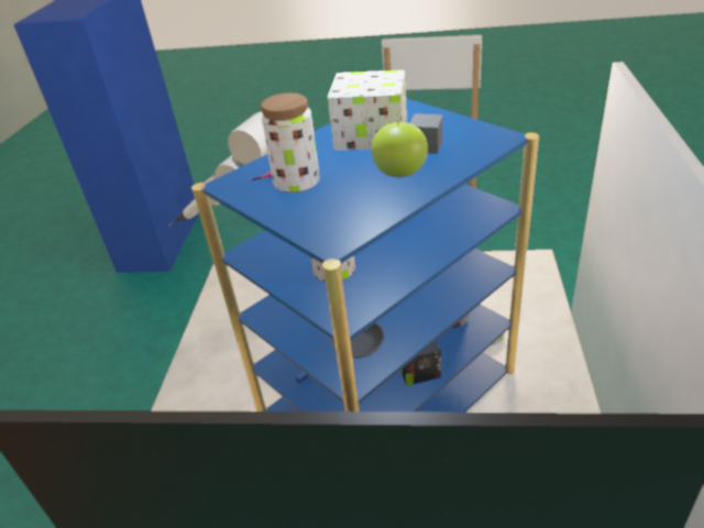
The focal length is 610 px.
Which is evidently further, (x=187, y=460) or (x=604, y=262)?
(x=604, y=262)

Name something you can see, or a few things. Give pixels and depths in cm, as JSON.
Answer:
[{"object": "cube", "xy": [430, 130], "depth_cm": 94.2}, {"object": "jar", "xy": [289, 142], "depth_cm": 85.1}, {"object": "box", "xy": [365, 107], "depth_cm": 95.2}]

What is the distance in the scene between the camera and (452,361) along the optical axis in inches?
45.63

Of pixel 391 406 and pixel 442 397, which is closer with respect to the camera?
pixel 391 406

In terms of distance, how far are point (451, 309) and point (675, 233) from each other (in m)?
0.395

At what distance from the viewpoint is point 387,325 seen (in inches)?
41.64

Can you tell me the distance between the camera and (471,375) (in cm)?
130.4

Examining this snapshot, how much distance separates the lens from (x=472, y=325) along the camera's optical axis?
48.51 inches

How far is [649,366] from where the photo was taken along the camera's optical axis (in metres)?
1.161

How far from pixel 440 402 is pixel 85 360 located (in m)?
1.723

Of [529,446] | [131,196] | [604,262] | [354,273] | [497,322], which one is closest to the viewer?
[529,446]

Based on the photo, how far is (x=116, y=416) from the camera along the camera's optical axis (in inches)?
32.01

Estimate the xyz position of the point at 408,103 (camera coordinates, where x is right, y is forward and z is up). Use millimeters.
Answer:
(105, 1129, 297)

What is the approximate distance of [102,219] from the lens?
2702 millimetres

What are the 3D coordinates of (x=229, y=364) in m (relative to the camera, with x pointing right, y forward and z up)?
(-0.284, 1.409, -0.233)

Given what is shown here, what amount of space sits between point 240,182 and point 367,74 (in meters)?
0.282

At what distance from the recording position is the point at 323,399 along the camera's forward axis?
3.653 ft

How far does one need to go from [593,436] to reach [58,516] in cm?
81.7
